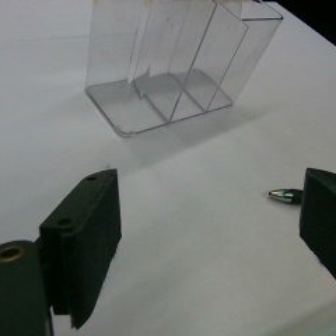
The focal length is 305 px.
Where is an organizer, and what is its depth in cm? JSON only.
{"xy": [171, 63], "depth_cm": 18.7}
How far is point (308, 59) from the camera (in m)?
0.439
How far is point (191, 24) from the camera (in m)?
0.172
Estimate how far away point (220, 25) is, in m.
0.188
